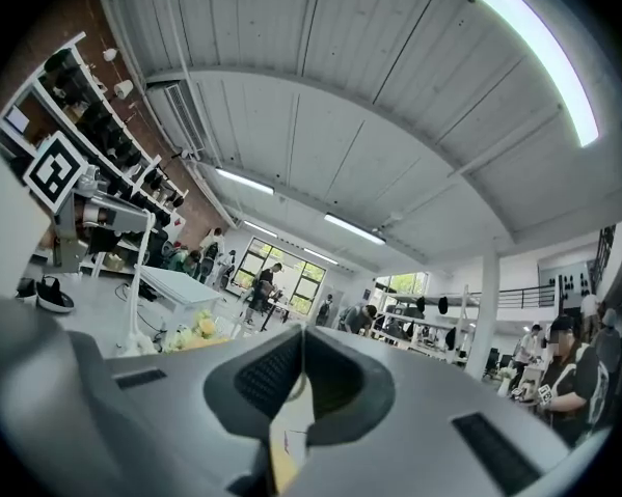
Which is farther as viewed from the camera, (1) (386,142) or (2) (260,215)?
(2) (260,215)

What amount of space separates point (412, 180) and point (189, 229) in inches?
204.76

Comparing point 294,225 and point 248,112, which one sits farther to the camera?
point 294,225

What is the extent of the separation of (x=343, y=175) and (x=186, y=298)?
2.373 metres

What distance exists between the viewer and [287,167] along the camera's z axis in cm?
243.3

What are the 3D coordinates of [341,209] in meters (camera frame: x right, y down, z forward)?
(0.591, -0.773, 2.983)

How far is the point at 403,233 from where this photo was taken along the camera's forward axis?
2.829m

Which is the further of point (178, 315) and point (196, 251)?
point (196, 251)

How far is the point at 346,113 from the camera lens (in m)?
1.308

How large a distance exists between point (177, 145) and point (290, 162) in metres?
2.435

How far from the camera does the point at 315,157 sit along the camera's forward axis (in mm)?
2036

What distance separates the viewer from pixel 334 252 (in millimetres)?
4800

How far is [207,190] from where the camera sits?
11.321ft

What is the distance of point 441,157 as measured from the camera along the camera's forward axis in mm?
1117

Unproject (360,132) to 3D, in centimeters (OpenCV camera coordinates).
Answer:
(55.0, -127.7, 144.8)

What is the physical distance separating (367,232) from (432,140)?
5.623 ft

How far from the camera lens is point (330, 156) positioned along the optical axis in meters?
1.928

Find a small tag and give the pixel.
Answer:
[288,438]
